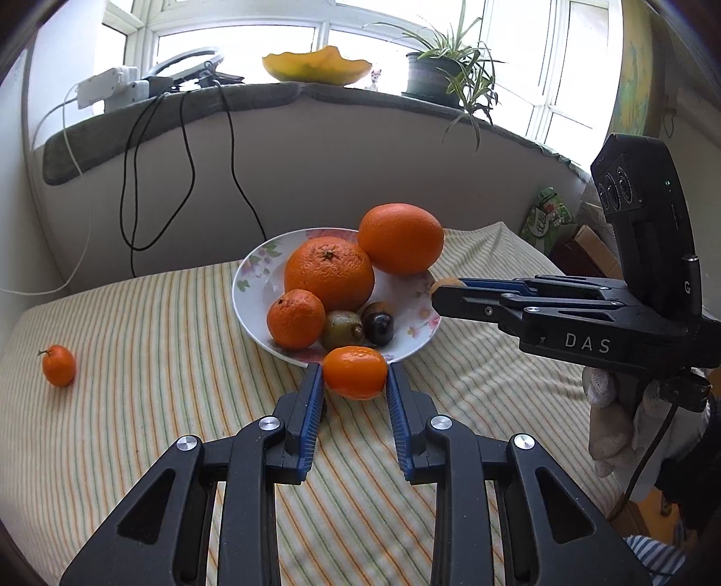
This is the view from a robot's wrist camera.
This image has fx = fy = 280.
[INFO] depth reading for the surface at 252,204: 16 inches
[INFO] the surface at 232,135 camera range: 12 inches
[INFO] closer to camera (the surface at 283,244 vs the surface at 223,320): the surface at 223,320
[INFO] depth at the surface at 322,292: 8 inches
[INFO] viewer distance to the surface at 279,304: 7 inches
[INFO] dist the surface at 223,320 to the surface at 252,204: 10 inches
